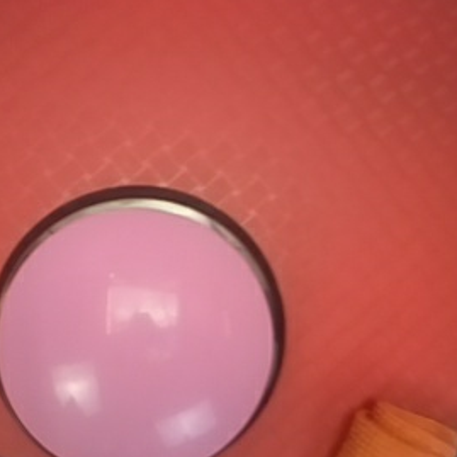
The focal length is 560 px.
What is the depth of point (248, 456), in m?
0.190
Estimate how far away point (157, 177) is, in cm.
18.2
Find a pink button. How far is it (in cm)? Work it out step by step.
Pixel: (135, 333)
Edge pixels: (32, 437), (238, 231)
Size in pixels = sqrt((238 - 32)^2 + (437 - 231)^2) = 291 px
True size: about 7.7 cm
Depth = focal length * true size / size in pixels = 560 * 7.7 / 291 = 14.8 cm
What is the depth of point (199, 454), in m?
0.151
